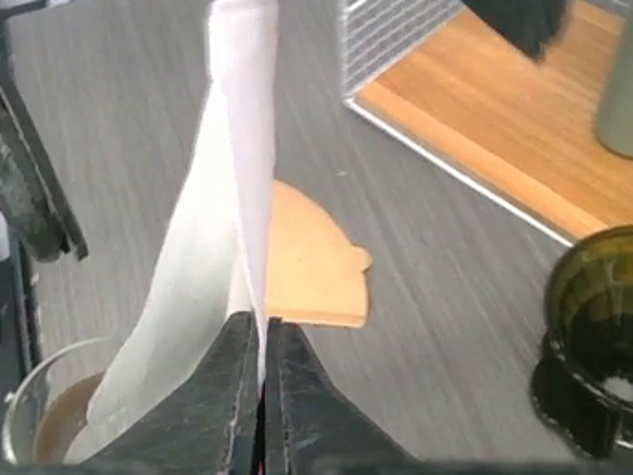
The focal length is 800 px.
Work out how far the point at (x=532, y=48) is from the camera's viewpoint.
5.8 inches
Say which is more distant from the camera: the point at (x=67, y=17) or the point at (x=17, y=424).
the point at (x=67, y=17)
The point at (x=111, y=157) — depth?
22.6 inches
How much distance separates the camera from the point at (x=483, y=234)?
20.1 inches
